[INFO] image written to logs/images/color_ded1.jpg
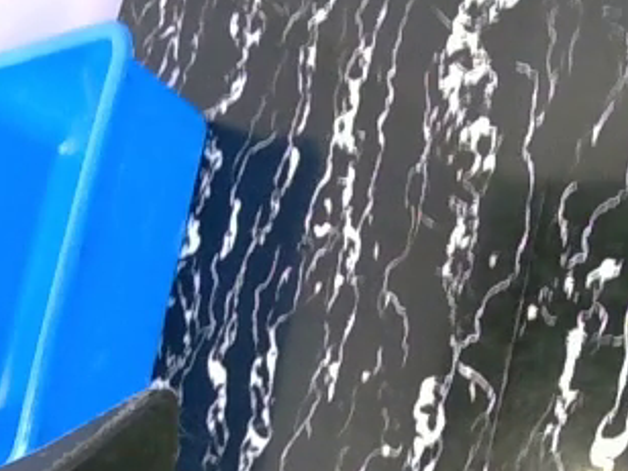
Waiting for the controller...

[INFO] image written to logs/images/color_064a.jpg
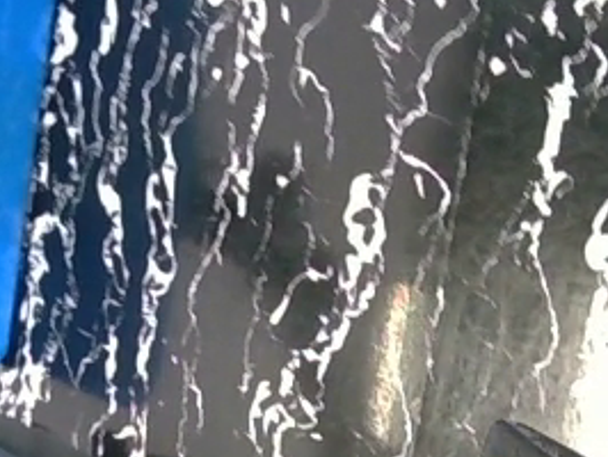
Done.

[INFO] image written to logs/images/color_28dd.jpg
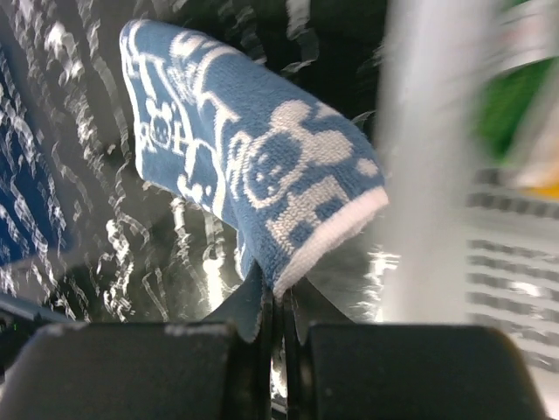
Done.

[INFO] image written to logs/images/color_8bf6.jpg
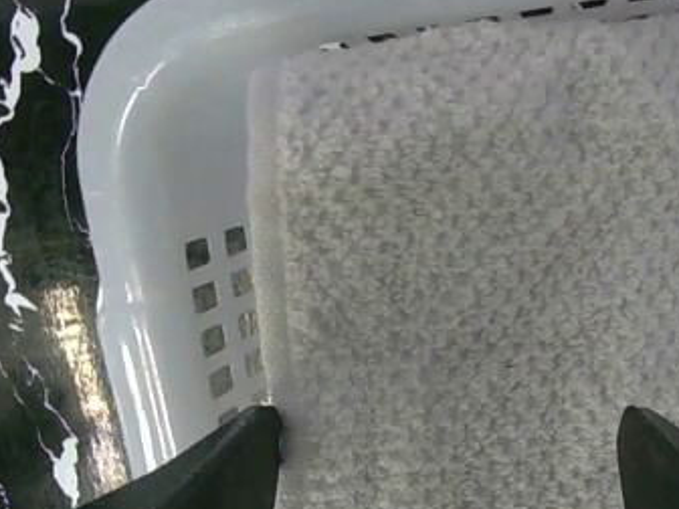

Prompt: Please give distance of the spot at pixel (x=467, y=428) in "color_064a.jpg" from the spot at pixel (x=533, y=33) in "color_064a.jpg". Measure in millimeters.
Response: 180 millimeters

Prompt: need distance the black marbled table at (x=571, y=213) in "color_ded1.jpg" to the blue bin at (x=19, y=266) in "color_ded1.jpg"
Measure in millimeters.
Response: 632 millimeters

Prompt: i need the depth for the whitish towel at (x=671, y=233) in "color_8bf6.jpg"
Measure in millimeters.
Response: 146 millimeters

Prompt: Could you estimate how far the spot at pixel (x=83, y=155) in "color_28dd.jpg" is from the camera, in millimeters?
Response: 350 millimeters

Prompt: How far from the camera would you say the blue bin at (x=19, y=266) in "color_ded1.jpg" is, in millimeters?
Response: 909 millimeters

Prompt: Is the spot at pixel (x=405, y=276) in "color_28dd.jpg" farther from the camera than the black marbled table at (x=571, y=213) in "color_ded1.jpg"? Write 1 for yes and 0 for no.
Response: 0

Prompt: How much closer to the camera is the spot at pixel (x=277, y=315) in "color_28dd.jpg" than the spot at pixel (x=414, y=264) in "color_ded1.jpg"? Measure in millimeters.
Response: 489 millimeters

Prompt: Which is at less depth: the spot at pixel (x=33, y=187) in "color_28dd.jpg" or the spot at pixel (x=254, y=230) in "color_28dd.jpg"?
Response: the spot at pixel (x=254, y=230) in "color_28dd.jpg"

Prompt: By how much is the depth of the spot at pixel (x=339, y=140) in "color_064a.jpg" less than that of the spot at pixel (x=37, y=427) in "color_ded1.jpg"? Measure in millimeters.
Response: 152 millimeters

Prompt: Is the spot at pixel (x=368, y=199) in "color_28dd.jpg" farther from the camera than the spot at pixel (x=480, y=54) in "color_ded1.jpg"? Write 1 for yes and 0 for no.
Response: 0

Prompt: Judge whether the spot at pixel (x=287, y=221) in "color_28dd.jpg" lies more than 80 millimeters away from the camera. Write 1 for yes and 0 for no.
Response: 1

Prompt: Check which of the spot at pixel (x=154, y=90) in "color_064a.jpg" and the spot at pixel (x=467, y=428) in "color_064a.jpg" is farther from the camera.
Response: the spot at pixel (x=154, y=90) in "color_064a.jpg"

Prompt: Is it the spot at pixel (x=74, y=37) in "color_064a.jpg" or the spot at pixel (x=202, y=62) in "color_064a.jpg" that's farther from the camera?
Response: the spot at pixel (x=74, y=37) in "color_064a.jpg"

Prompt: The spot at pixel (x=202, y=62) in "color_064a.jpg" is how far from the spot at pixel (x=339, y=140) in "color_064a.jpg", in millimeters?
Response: 126 millimeters

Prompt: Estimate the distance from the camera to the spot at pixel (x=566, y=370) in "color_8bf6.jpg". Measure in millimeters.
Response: 150 millimeters

